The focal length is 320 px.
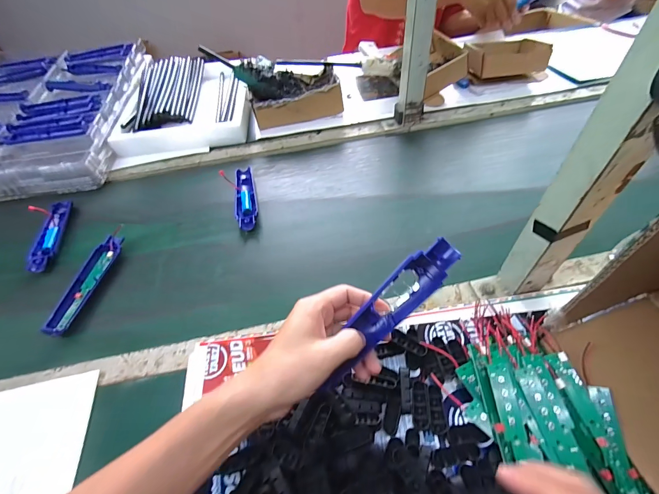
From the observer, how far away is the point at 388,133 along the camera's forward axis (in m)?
0.720

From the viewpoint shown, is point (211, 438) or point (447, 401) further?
point (447, 401)

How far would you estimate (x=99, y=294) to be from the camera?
0.485 metres

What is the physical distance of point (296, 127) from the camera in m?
0.739

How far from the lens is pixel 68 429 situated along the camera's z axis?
0.366 m

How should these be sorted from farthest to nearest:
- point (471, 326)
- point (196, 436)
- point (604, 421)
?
point (471, 326), point (604, 421), point (196, 436)

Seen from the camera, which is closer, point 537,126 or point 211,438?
point 211,438

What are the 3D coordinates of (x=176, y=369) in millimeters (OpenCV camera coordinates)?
(-193, 154, 408)

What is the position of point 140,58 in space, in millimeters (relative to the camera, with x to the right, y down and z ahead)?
(-552, -551, 946)

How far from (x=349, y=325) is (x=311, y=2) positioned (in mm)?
2149

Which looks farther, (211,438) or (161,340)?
(161,340)

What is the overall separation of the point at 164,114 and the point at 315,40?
1583 mm

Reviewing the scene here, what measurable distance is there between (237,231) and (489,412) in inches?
17.22

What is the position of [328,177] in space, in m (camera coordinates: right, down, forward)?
(-0.001, -0.137, 0.635)

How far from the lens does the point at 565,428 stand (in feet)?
0.983

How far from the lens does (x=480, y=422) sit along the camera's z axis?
318mm

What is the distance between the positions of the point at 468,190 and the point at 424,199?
8.0 centimetres

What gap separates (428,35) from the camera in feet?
1.915

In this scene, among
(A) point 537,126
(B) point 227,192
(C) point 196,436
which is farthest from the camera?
(A) point 537,126

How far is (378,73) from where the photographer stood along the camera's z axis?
2.478 feet

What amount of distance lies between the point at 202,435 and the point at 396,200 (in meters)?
0.464

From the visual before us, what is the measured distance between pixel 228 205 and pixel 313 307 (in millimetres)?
377

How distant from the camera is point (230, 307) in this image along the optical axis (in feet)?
1.627
